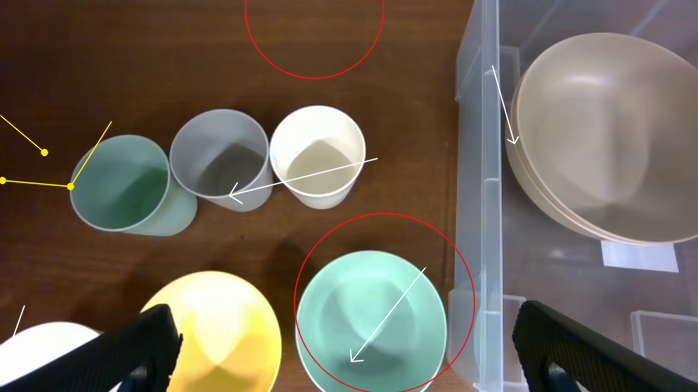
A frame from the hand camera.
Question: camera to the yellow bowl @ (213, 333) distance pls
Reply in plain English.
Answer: That's 31.7 centimetres.

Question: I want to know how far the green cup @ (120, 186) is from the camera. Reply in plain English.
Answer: It's roughly 31.4 centimetres from the lens.

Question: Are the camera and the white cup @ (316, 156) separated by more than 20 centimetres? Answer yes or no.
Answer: yes

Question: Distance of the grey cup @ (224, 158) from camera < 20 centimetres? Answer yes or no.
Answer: no

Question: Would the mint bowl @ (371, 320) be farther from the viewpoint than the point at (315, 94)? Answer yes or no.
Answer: no

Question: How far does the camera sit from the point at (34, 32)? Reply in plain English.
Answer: That's 41.1 centimetres.

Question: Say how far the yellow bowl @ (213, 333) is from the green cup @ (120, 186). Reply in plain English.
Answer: Approximately 15.6 centimetres.

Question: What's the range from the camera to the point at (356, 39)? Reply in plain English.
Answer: Roughly 41.8 centimetres from the viewpoint.

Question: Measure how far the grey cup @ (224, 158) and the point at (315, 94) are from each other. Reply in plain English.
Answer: They're about 12.5 centimetres apart.

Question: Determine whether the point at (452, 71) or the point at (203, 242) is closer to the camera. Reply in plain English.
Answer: The point at (203, 242) is the nearer one.

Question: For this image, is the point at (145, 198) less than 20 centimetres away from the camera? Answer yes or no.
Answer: no

